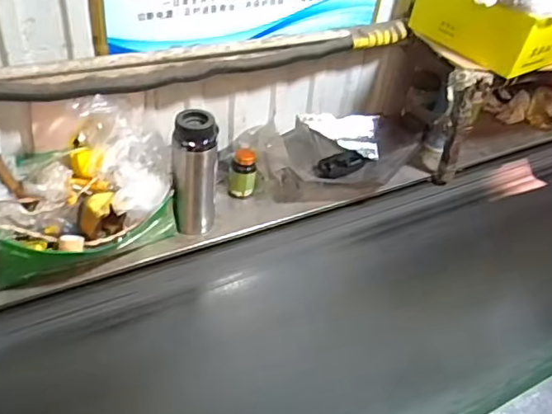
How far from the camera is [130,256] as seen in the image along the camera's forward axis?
36.66 inches

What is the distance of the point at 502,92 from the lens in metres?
1.370

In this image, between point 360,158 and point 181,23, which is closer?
point 181,23

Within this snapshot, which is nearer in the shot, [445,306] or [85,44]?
[85,44]

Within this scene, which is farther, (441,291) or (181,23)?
(441,291)

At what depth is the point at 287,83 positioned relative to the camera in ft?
3.732

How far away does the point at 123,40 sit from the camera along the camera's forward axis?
2.895 feet

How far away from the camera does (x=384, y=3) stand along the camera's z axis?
1.114m

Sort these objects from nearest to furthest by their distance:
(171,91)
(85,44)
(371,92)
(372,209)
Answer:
(85,44) → (171,91) → (372,209) → (371,92)

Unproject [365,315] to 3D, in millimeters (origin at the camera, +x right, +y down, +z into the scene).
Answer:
(175, 211, 1043)

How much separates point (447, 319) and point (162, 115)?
27.15 inches

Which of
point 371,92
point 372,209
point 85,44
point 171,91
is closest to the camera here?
point 85,44

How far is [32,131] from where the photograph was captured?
2.975 feet

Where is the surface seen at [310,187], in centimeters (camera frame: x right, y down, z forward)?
(7.4, -4.2, 114.1)

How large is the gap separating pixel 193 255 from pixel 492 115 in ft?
2.856

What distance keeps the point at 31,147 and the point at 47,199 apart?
0.485 ft

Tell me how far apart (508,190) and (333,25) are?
541 millimetres

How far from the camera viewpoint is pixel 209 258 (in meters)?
1.006

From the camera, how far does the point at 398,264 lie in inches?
41.77

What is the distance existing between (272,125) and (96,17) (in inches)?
16.75

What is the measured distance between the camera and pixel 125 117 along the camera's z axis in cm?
93.4

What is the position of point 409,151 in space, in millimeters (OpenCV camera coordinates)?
(290, -121, 1167)

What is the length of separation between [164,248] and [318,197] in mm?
351
